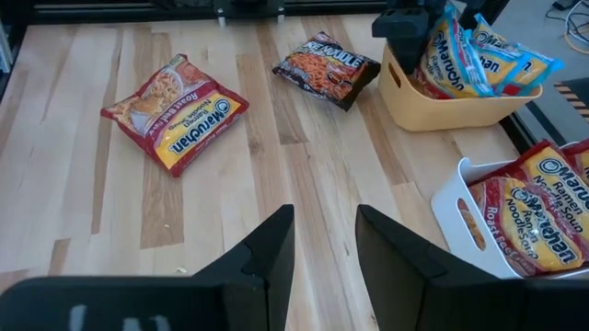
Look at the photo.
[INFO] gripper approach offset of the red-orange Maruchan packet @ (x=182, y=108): 290 mm.
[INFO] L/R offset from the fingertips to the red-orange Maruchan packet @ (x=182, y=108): Left by 159 mm.
